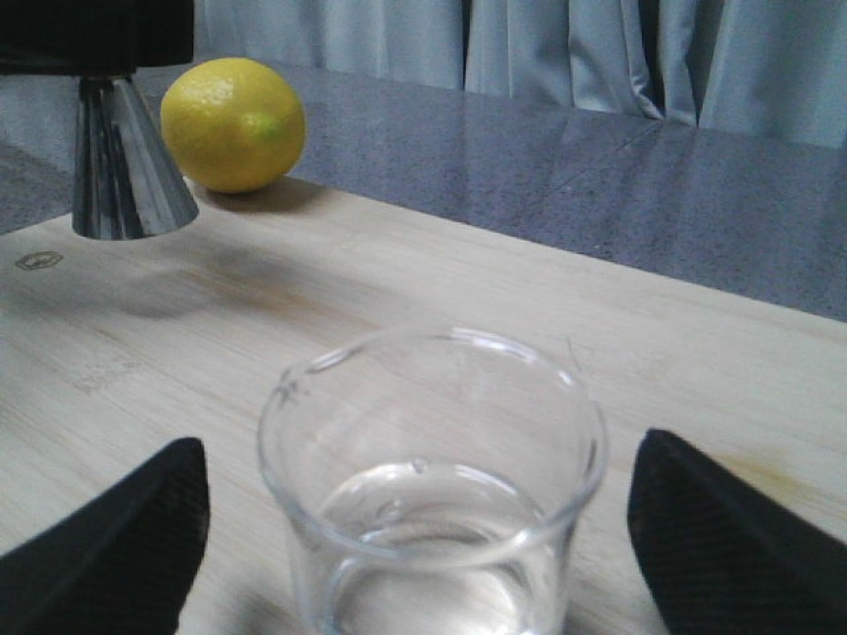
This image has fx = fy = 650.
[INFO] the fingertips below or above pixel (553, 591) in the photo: Above
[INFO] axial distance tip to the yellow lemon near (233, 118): 20.5 cm
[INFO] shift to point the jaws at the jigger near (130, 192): Left: 9.7 cm and up: 3.0 cm
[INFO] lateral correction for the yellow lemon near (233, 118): Left: 8.5 cm
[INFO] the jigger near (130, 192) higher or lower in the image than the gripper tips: Higher
